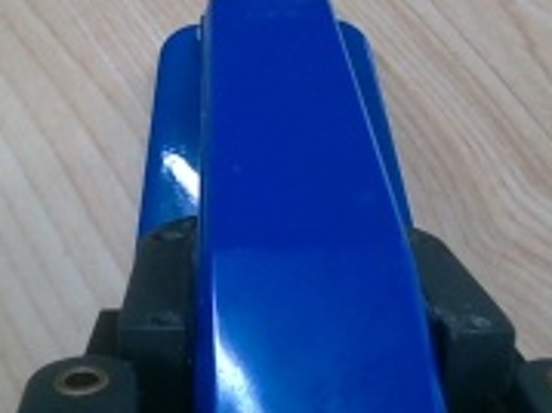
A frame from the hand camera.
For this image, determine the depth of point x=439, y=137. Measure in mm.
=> 155
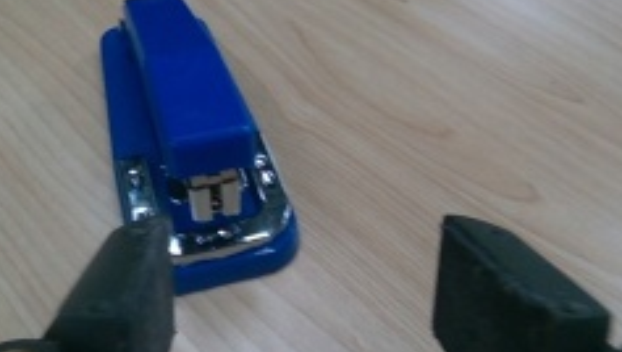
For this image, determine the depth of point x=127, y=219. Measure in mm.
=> 186
